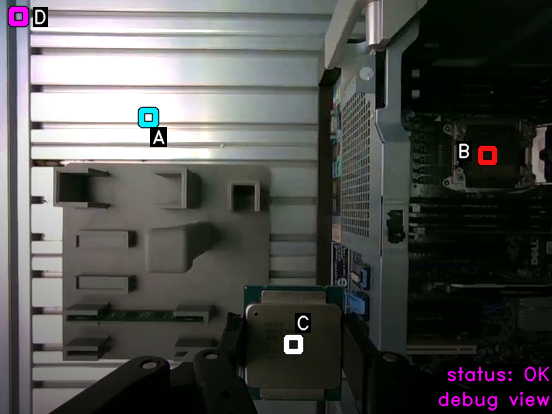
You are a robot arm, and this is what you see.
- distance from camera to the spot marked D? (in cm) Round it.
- roughly 36 cm
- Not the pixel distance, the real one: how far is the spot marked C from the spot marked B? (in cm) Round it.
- roughly 32 cm
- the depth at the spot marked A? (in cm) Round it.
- roughly 37 cm
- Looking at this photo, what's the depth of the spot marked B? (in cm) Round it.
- roughly 36 cm
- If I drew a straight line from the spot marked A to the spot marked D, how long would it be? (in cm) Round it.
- roughly 17 cm
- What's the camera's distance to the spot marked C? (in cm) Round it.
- roughly 15 cm
